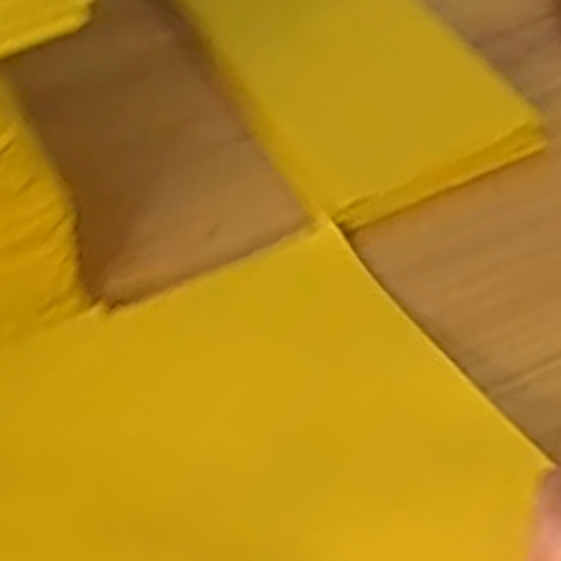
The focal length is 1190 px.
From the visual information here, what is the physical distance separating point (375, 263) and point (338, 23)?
0.586 ft

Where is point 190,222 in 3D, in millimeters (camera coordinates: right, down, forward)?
(-46, -30, 612)

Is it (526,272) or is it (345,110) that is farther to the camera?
(345,110)

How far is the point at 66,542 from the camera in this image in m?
0.470

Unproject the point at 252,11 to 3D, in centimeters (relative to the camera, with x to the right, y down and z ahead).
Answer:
(-1.7, -16.1, 70.8)

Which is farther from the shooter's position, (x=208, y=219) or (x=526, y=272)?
(x=208, y=219)

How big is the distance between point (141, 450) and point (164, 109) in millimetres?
246

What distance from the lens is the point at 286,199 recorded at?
60.3 cm

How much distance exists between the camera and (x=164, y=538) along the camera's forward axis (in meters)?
0.467

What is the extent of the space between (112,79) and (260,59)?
8.9cm

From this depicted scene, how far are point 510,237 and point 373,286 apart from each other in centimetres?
7.5

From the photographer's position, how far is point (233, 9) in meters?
0.716

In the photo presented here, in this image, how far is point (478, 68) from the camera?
62.9 cm

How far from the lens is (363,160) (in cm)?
60.3

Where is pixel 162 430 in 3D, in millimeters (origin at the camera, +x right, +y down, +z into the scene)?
(-49, 62, 501)

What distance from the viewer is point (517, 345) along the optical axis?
52.3 centimetres

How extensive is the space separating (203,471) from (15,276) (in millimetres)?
133

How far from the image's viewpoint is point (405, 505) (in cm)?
45.7

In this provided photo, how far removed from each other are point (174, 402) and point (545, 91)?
0.278 metres

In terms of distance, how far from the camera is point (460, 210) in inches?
22.72
